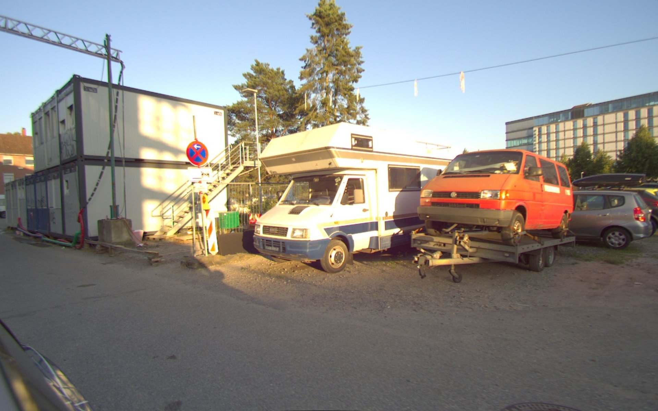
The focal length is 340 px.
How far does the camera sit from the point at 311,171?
757 centimetres

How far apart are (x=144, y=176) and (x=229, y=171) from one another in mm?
3728

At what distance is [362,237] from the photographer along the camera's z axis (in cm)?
740

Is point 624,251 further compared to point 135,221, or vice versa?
point 135,221

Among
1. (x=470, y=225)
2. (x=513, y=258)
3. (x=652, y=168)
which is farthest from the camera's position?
(x=652, y=168)

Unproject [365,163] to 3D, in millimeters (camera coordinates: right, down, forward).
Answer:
(872, -835, 7142)

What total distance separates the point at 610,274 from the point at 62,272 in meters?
11.7

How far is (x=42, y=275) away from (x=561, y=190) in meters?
11.8

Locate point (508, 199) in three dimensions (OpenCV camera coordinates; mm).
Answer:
(3150, -88, 5836)

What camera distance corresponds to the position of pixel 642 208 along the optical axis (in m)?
8.57

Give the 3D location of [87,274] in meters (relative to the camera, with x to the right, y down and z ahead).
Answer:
(-5.26, 1.53, 7.62)

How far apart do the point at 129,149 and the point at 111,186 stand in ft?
7.71

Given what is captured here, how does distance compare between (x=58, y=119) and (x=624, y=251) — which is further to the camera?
(x=58, y=119)

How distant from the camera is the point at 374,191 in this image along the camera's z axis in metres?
7.64

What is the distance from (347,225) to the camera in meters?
7.08

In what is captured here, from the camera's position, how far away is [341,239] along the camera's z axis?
24.0ft

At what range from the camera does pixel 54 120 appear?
1407 cm

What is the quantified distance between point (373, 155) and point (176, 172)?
1023 cm

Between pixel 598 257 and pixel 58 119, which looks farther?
pixel 58 119

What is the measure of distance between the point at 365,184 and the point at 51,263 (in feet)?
29.2

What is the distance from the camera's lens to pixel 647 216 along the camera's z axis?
28.1 ft

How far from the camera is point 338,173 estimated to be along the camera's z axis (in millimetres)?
7229

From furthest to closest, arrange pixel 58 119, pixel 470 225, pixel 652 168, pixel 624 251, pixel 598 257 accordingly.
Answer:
pixel 652 168, pixel 58 119, pixel 624 251, pixel 598 257, pixel 470 225
